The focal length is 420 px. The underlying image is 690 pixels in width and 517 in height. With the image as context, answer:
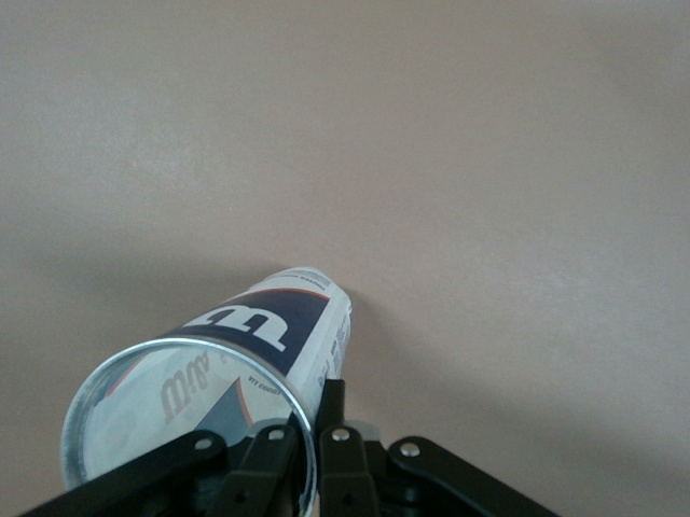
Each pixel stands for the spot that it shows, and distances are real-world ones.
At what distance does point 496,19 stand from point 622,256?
0.775ft

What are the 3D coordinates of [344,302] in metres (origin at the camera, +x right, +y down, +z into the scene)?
(-0.002, 0.024, 0.263)

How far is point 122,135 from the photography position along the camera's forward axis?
363mm

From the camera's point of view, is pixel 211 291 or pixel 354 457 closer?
pixel 354 457

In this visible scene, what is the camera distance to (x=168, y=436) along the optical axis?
17.0cm

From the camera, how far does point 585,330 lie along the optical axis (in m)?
0.360

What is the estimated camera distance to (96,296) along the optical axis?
0.359 m

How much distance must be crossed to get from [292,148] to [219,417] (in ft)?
0.801

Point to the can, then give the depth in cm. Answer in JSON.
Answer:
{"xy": [253, 329], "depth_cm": 15.0}

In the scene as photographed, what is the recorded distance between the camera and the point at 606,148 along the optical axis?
0.364m

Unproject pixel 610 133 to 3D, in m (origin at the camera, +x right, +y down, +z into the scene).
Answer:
(0.231, -0.115, 0.365)

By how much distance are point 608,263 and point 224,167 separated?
1.131 feet

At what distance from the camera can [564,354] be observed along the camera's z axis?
359 mm

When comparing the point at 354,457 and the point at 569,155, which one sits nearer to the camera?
the point at 354,457

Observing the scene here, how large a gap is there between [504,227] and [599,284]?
98mm

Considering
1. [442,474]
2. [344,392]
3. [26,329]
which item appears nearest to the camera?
[442,474]

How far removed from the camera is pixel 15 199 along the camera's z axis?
0.361m

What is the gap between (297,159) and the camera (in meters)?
0.363
